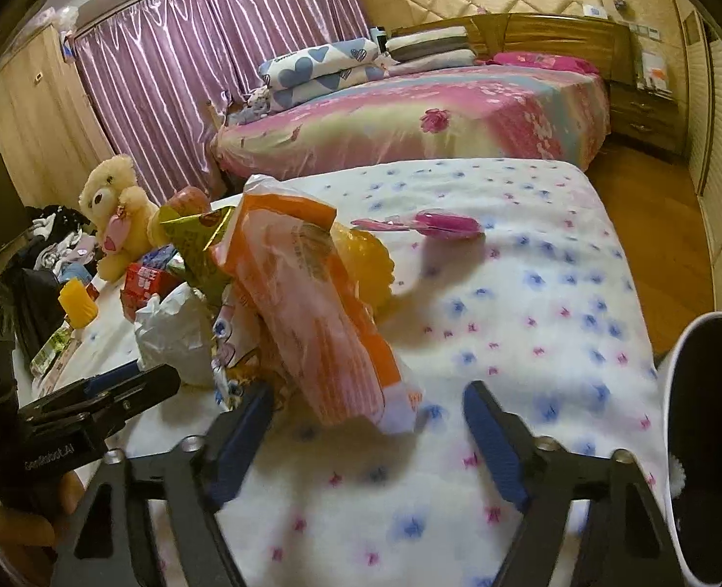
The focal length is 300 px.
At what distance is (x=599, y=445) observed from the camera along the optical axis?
0.083m

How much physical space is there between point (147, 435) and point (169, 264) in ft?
0.424

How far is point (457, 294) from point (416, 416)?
7.5 cm

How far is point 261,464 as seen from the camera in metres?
0.127

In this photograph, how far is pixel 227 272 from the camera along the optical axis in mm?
114

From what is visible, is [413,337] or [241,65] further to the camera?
[241,65]

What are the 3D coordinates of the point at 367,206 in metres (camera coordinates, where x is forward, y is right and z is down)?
(0.275, 0.006, -0.081)

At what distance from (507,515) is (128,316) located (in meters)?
0.294

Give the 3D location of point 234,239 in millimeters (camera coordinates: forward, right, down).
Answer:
(110, -49, -21)

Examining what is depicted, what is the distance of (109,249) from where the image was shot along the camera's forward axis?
1.301 ft

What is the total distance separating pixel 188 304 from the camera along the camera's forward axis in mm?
157

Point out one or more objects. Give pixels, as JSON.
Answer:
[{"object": "yellow cup", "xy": [77, 302]}, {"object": "bin", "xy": [710, 446]}]

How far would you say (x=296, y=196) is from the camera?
10.8 centimetres

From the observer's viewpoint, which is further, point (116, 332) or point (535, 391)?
point (116, 332)

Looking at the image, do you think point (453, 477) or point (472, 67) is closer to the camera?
point (453, 477)

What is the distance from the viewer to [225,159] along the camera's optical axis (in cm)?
156.7

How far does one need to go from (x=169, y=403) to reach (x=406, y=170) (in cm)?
31.3

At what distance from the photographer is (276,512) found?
0.107 metres
